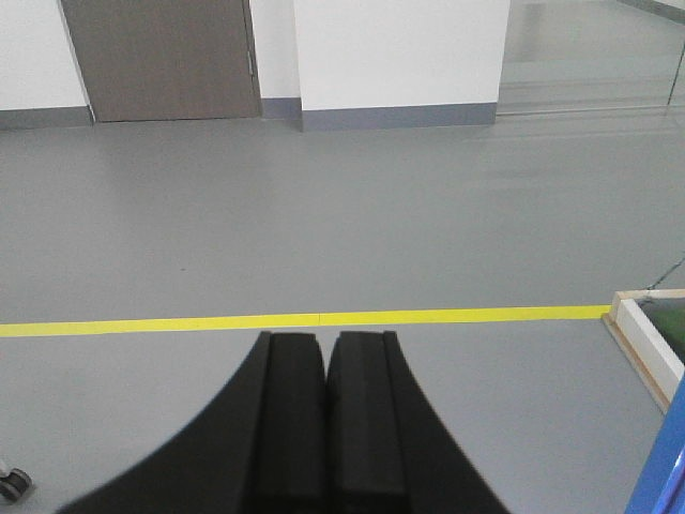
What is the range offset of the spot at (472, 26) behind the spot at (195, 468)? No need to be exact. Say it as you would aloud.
two hundred twenty-seven centimetres
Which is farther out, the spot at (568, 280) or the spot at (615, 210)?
the spot at (615, 210)
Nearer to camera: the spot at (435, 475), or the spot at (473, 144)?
the spot at (435, 475)
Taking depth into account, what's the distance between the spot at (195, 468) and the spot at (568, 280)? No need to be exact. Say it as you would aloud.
one hundred sixty-one centimetres
